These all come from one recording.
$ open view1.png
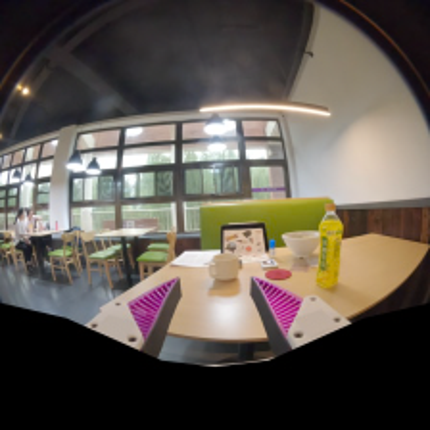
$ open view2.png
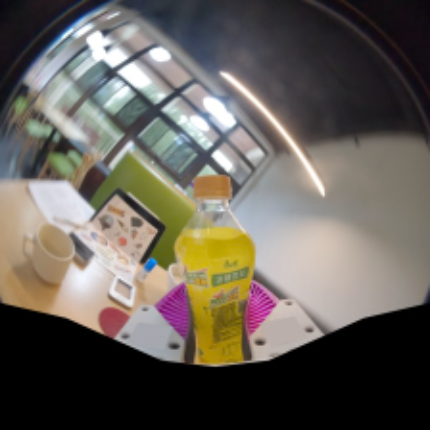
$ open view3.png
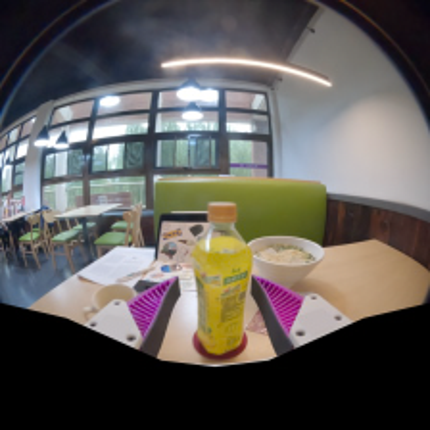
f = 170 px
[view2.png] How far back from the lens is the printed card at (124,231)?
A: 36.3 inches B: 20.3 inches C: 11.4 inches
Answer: B: 20.3 inches
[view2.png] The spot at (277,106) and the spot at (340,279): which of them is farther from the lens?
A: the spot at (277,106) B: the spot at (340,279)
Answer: A: the spot at (277,106)
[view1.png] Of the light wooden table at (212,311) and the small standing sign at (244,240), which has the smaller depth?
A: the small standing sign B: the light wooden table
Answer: B: the light wooden table
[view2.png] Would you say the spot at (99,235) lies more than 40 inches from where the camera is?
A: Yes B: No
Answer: B: No
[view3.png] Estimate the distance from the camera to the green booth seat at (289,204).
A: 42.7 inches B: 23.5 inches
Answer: A: 42.7 inches
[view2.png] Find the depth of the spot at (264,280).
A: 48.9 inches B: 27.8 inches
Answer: A: 48.9 inches
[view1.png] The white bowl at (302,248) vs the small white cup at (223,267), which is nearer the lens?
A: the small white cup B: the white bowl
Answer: A: the small white cup
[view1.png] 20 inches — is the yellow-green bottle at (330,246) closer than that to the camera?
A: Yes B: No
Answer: A: Yes
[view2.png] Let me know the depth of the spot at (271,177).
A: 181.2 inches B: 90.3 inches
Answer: B: 90.3 inches
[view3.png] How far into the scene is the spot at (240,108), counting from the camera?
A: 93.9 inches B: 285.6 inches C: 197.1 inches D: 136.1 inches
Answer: A: 93.9 inches
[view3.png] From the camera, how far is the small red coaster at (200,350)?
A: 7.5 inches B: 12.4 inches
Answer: A: 7.5 inches
